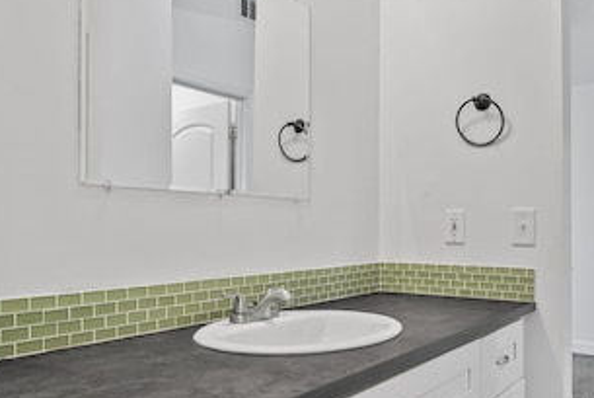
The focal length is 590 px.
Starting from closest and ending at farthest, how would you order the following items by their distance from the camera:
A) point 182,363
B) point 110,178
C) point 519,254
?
point 182,363 → point 110,178 → point 519,254

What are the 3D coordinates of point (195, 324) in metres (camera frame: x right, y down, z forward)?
(-0.26, 0.32, 1.51)

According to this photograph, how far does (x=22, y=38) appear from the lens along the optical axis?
1229mm

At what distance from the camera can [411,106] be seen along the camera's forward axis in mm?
2214

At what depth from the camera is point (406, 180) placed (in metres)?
2.21

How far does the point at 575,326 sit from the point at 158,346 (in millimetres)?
4269

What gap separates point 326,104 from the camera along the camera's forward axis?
6.71ft

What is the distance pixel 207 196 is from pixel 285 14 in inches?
26.7

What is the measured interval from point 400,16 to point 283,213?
958 mm

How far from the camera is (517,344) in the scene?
1758 mm

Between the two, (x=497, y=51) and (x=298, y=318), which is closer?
(x=298, y=318)

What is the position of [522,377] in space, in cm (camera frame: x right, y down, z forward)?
(72, 57, 181)

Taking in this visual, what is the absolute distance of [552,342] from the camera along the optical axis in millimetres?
1817

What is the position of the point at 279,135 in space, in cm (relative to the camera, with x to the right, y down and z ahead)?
(-5, -19, 185)

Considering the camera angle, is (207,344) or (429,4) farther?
(429,4)

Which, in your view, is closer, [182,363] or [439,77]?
[182,363]

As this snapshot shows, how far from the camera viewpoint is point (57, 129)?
4.20 feet

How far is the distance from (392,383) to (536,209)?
3.29 feet

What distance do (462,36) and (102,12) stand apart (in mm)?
1253

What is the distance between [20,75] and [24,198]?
244 mm

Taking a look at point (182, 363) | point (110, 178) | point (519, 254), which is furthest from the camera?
point (519, 254)

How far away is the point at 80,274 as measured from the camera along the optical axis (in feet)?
4.25

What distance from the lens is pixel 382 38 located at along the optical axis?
2.31m
